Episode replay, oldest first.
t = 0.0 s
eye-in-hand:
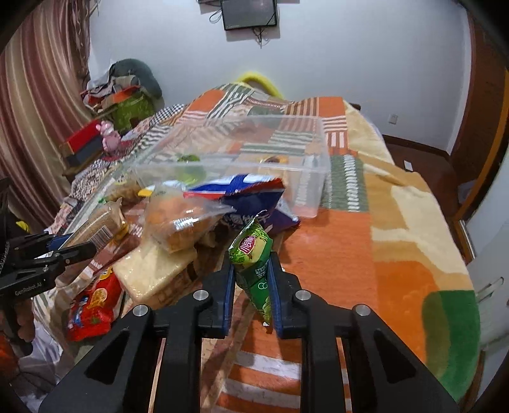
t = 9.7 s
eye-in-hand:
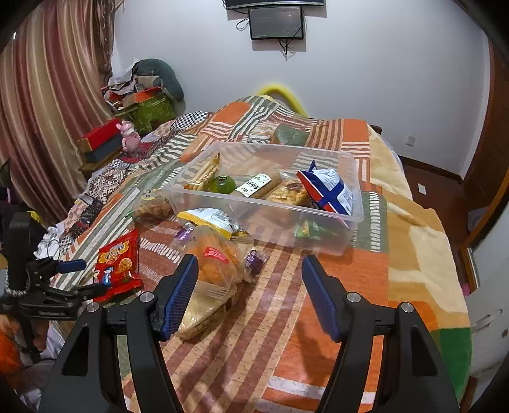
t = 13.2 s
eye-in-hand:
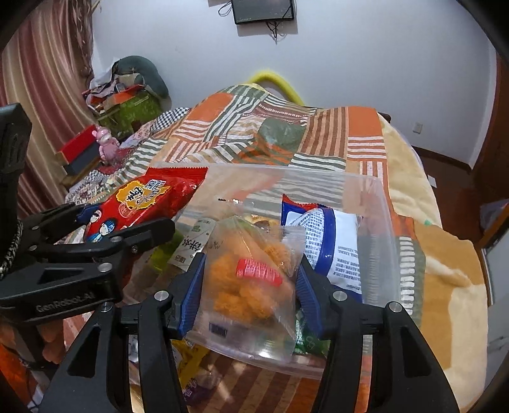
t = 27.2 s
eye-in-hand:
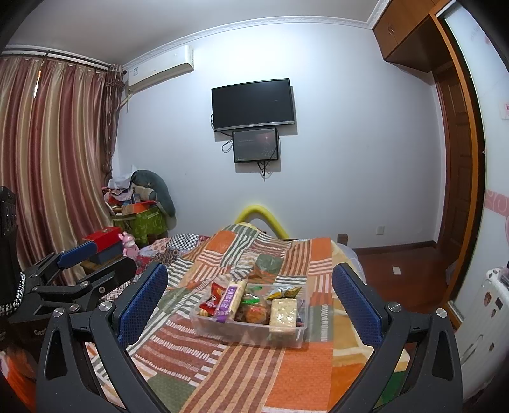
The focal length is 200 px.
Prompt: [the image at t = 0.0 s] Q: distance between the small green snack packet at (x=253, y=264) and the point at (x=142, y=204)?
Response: 0.266 meters.

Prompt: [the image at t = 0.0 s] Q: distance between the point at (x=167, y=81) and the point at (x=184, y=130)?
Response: 1.600 meters.

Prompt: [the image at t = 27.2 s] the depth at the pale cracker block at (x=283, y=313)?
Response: 0.360 meters.

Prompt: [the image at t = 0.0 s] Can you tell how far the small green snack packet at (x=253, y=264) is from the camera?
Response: 0.108 meters.

